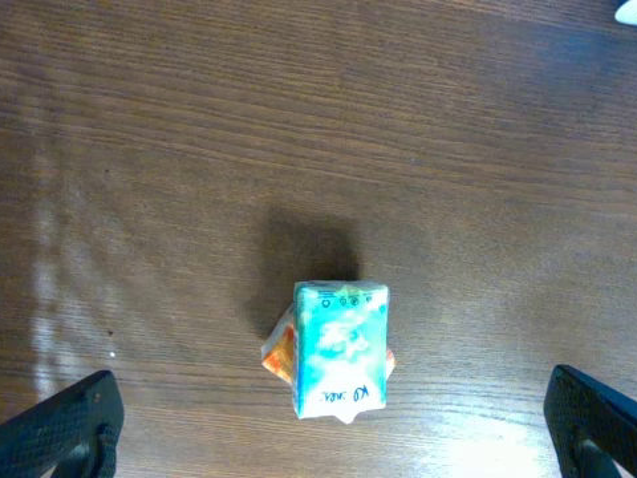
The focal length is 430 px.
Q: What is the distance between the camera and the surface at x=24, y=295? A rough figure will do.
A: 284 mm
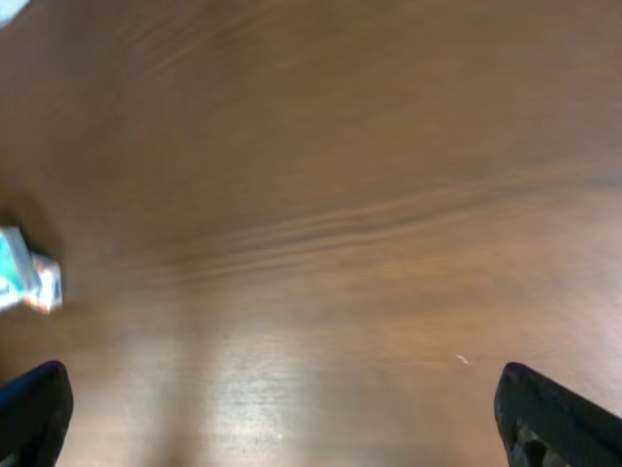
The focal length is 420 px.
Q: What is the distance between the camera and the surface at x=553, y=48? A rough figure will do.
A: 234 mm
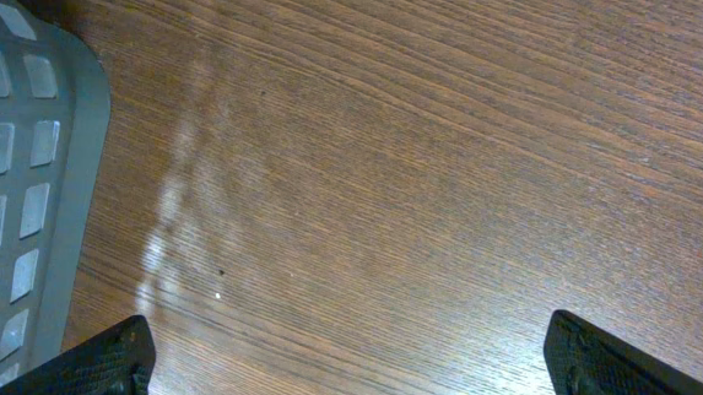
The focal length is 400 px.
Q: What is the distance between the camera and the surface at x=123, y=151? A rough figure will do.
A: 233 mm
